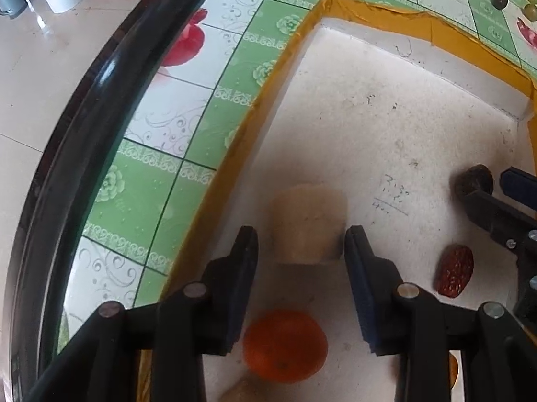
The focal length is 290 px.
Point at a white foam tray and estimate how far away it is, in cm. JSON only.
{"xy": [400, 125], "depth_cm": 17.3}
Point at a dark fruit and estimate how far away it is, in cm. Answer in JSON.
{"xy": [474, 180], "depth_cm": 14.9}
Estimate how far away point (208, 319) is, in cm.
7.0
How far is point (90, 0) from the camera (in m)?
1.12
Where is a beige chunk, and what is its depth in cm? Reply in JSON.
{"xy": [308, 228], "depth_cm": 11.1}
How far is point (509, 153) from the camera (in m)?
0.18
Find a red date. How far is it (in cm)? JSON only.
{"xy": [454, 269], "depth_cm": 13.1}
